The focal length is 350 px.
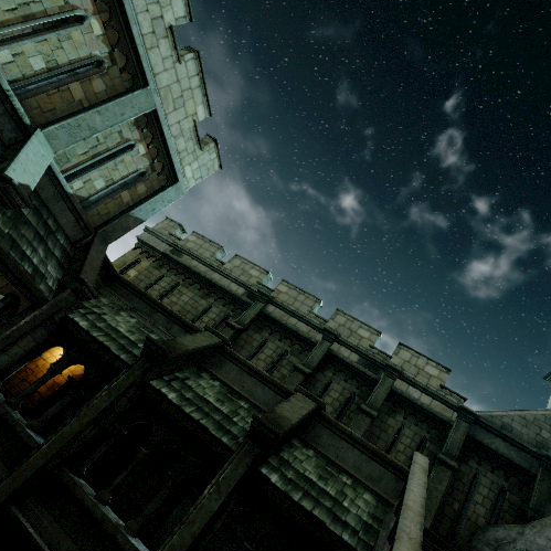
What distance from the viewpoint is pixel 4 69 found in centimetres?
878

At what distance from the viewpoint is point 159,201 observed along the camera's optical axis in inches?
521

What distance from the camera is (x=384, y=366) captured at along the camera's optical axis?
519 inches

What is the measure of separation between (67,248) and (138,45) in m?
6.02

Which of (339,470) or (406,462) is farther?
(406,462)

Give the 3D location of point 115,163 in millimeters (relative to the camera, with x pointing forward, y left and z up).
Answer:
(11657, 4864, 3365)

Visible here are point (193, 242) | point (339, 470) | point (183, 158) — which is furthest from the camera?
point (193, 242)

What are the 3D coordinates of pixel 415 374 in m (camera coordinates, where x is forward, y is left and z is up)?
(12.95, -5.43, -3.87)

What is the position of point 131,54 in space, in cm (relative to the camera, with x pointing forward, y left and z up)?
(1065, 390, 603)

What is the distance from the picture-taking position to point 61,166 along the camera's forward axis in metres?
10.5

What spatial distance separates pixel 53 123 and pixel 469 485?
1593cm

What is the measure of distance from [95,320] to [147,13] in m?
8.51

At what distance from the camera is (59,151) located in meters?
10.0

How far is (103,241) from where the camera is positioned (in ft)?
39.5

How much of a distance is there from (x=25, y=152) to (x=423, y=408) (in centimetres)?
1376

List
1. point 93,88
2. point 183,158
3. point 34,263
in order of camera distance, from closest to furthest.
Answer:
point 34,263 < point 93,88 < point 183,158

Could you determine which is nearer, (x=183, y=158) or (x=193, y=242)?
(x=183, y=158)

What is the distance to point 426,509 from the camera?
9.65 m

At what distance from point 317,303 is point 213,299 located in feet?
15.6

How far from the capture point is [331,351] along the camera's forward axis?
13888 mm

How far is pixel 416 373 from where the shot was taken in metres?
13.0

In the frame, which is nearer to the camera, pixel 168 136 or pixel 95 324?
pixel 95 324

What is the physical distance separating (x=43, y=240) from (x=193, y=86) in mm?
6752
